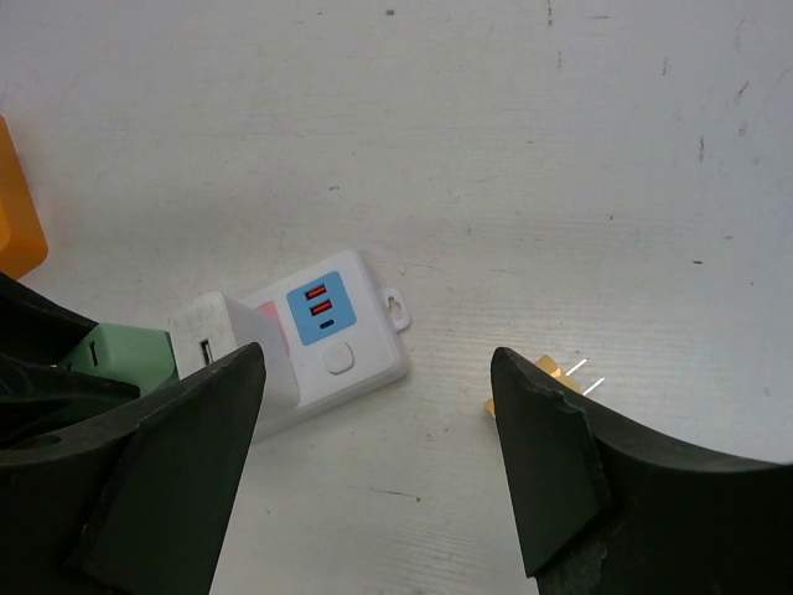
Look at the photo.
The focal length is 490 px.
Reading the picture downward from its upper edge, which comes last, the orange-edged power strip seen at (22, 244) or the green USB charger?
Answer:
The green USB charger.
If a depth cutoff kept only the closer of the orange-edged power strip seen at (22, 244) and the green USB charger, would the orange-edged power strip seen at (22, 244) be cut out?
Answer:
Yes.
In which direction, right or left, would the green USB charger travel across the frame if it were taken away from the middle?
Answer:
Left.
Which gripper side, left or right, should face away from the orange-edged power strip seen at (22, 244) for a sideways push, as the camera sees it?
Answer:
Right.
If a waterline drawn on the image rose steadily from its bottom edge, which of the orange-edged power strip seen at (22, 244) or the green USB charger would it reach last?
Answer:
The orange-edged power strip.
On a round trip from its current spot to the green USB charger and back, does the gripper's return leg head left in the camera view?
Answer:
No.
